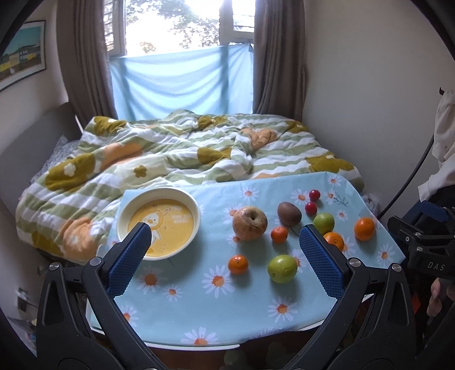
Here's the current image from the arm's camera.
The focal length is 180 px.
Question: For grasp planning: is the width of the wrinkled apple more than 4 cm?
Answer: yes

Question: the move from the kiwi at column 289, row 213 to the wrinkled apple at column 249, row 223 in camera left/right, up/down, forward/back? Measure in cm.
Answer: left: 9.5 cm, down: 0.5 cm, back: 4.7 cm

